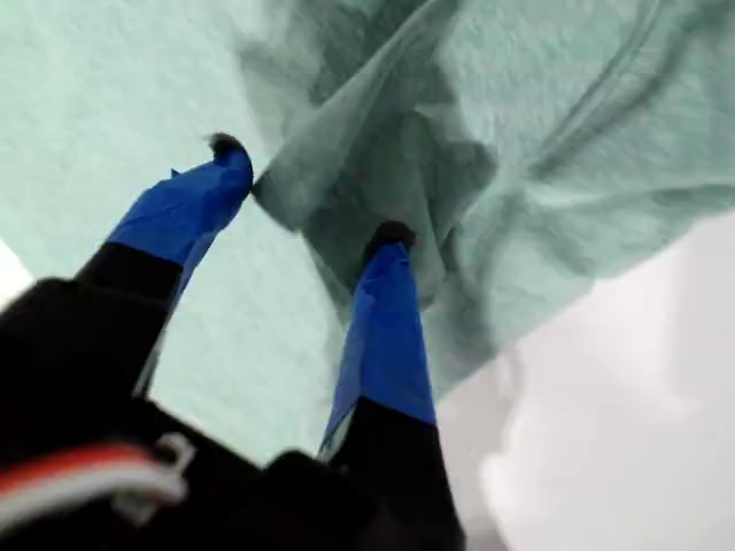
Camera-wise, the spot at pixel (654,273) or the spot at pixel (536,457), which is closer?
spot at pixel (654,273)
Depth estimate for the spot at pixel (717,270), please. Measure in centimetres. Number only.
19.2
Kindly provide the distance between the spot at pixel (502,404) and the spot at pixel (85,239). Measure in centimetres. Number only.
20.5
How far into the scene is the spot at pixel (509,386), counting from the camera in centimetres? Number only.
24.0
